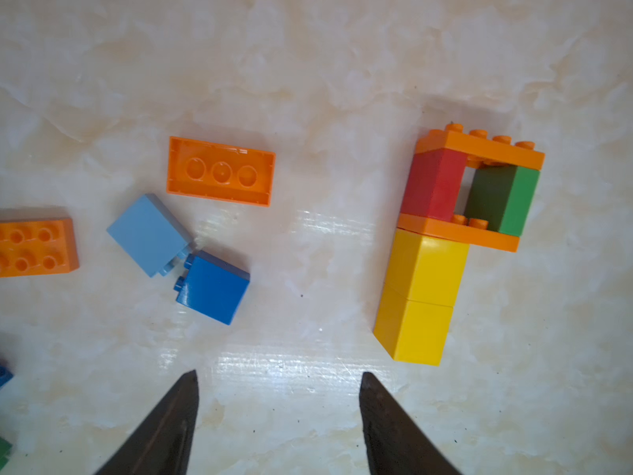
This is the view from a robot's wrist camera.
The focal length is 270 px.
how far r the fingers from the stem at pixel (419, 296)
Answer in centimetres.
12 cm
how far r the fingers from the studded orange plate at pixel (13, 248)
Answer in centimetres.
18 cm
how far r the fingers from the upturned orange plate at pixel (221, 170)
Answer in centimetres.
12 cm
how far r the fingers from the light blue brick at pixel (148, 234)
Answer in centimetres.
12 cm
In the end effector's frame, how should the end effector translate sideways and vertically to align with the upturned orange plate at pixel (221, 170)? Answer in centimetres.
left 4 cm and up 5 cm
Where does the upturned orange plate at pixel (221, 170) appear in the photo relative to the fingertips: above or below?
above
